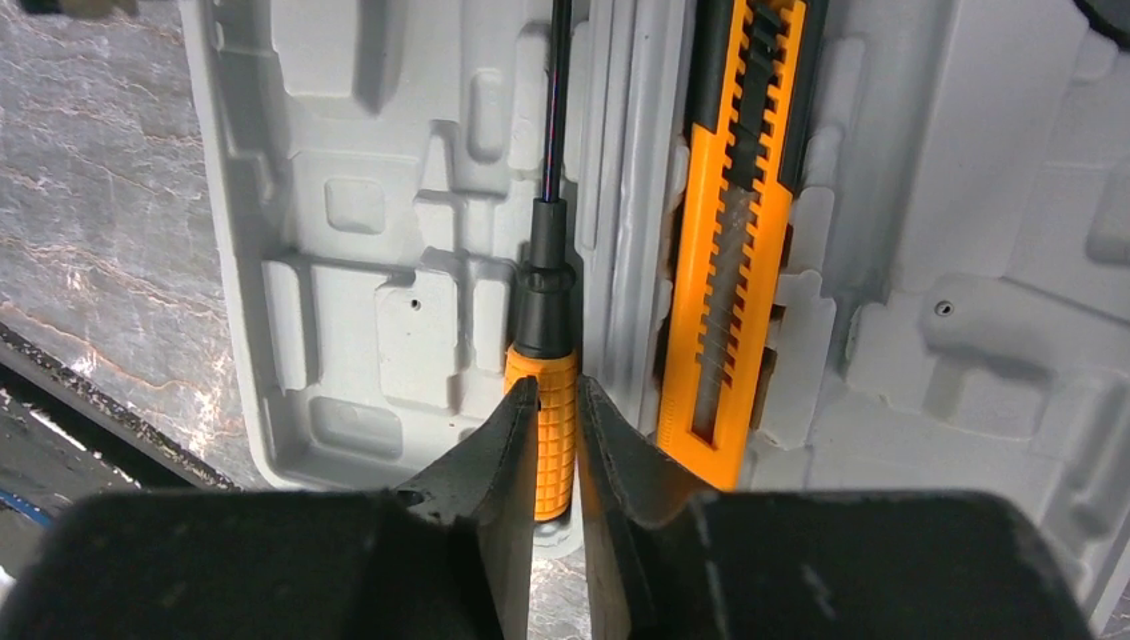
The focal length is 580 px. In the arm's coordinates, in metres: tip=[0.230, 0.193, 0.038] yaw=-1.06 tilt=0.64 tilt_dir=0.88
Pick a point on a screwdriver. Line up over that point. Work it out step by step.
Screwdriver: pixel (539, 354)
Going straight down, the gripper lands at: (576, 362)
Gap right in the image ≈ -0.007 m
Gap up in the image ≈ 0.006 m
Image right, in the arm's axes = (cos(yaw), sin(yaw)) = (cos(-1.06), sin(-1.06)) = (0.489, -0.872)
Image up, in the arm's axes = (-sin(yaw), cos(yaw)) = (0.872, 0.489)
Move = gap right × image right + gap up × image up = -0.007 × (0.489, -0.872) + 0.006 × (0.872, 0.489) = (0.002, 0.009) m
Goal = tip + move = (0.230, 0.193) + (0.002, 0.009) = (0.232, 0.202) m
Distance to move = √(0.002² + 0.009²) = 0.009 m
Already lined up (within 0.02 m)? 0.009 < 0.02, so yes
